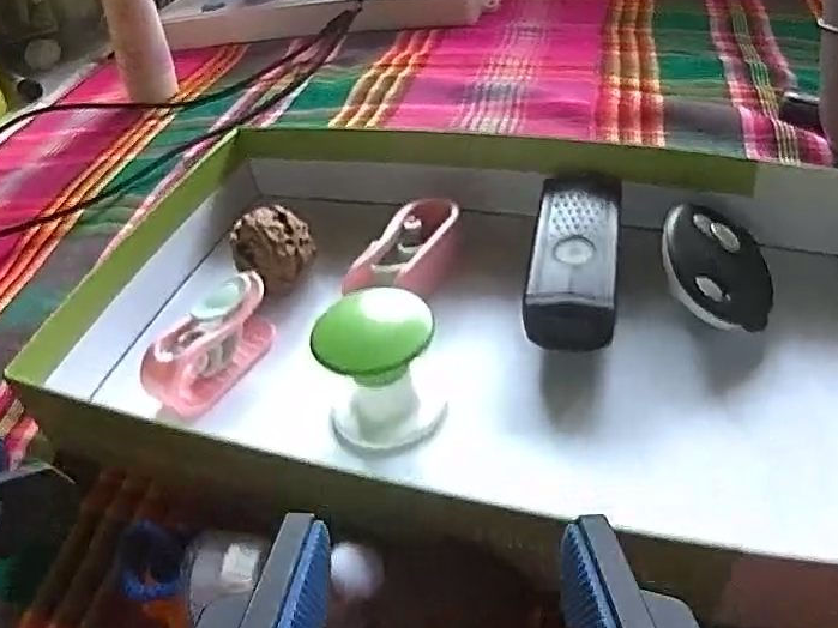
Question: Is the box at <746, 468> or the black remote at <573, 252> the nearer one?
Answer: box

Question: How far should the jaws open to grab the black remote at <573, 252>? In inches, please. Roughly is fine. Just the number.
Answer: 1

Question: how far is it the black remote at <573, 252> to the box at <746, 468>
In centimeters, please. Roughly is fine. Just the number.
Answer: 8

